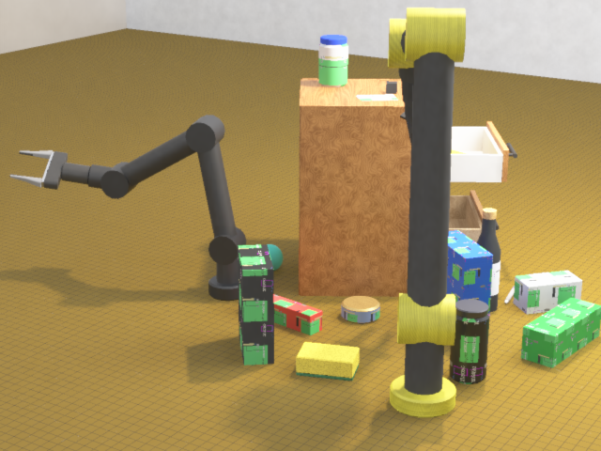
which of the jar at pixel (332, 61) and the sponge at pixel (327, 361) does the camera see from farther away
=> the jar
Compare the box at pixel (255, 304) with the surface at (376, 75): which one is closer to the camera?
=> the box at pixel (255, 304)
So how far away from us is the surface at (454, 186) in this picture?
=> 3.52 m
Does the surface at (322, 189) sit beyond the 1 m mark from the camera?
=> yes
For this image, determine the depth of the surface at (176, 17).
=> 6.12 m
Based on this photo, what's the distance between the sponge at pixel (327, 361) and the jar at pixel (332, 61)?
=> 0.78 m
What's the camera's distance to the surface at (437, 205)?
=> 2.06 m
